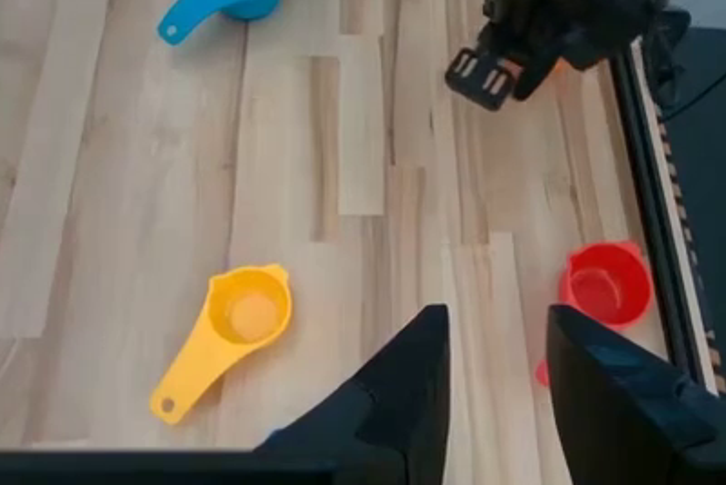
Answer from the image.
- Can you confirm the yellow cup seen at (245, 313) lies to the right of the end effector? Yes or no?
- No
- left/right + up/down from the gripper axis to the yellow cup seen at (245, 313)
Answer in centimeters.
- 17.8 cm to the left and 18.2 cm down
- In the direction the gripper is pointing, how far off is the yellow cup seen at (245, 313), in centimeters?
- 33.0 cm
